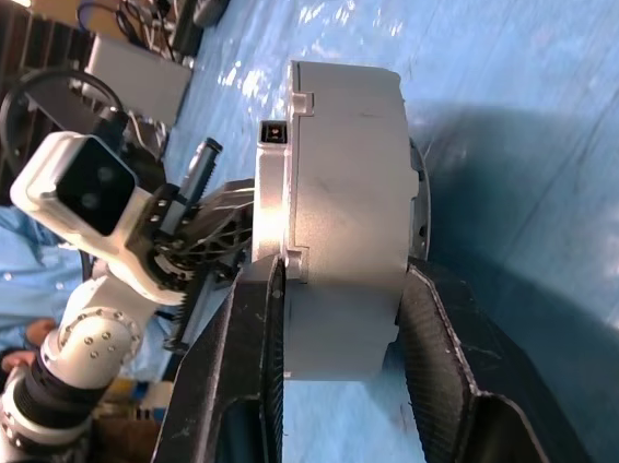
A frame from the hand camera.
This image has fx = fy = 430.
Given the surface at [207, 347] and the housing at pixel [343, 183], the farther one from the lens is the housing at pixel [343, 183].
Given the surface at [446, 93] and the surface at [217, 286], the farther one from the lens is the surface at [217, 286].
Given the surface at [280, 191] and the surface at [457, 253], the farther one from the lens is the surface at [457, 253].
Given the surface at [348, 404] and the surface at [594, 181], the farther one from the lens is the surface at [348, 404].
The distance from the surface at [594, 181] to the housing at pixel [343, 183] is 55 mm.
